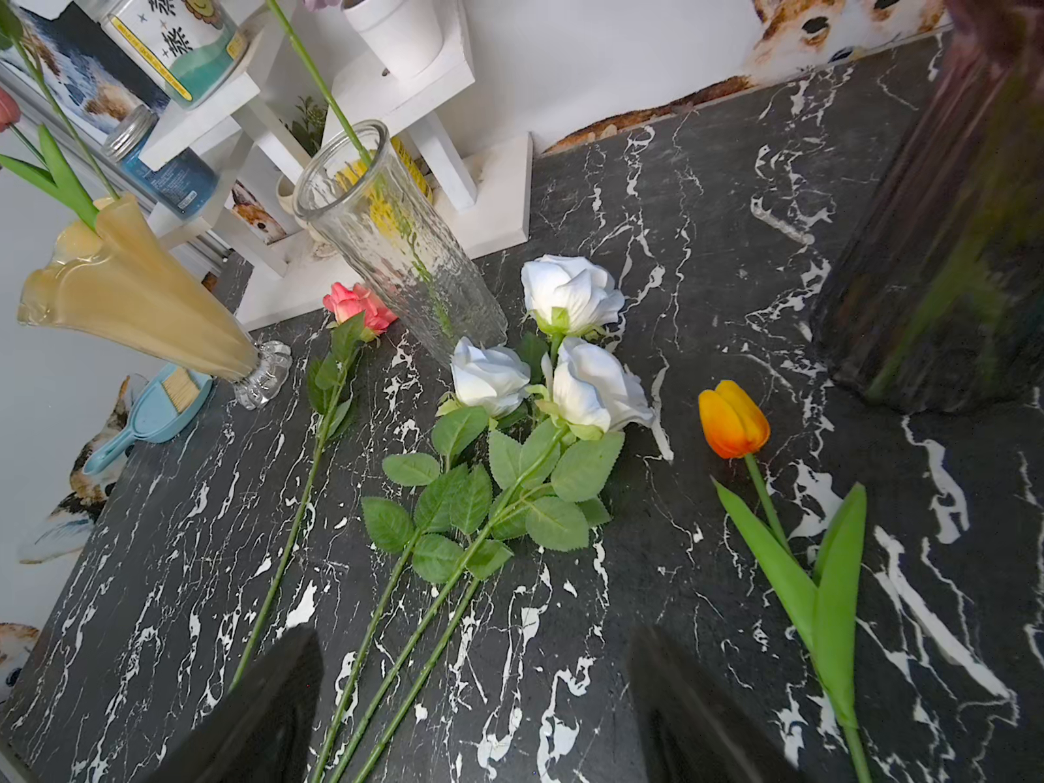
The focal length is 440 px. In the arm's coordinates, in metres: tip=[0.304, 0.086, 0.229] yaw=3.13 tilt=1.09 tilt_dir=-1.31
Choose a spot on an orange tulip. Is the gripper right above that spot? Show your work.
Orange tulip: at (733, 419)
Where the gripper would land: (644, 677)
Offset right in the image ≈ 0.081 m
Offset up in the image ≈ 0.123 m
Image right, in the arm's axes = (cos(yaw), sin(yaw)) = (cos(3.13), sin(3.13)) = (-1.000, 0.012)
Image up, in the arm's axes = (-sin(yaw), cos(yaw)) = (-0.012, -1.000)
Move = offset right × image right + offset up × image up = 0.081 × (-1.000, 0.012) + 0.123 × (-0.012, -1.000) = (-0.082, -0.122) m
New position = tip + move = (0.304, 0.086) + (-0.082, -0.122) = (0.222, -0.036) m
Distance to move = √((-0.082)² + (-0.122)²) = 0.147 m
Lined up (within 0.02 m)? 0.147 ≥ 0.02, so no
